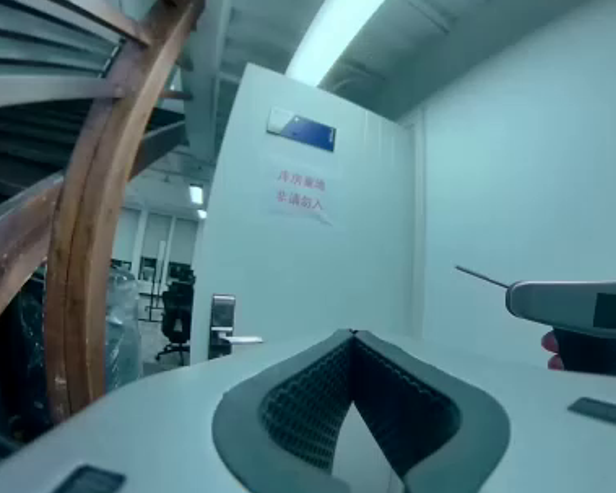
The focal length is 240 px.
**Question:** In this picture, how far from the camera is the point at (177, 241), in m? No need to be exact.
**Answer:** The point at (177, 241) sits about 4.2 metres away.

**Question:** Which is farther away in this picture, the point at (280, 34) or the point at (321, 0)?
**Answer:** The point at (280, 34), by depth.

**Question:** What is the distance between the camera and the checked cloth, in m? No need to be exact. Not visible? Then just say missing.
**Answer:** missing

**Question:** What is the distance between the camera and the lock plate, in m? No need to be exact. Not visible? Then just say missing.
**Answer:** The lock plate sits about 0.8 metres away.

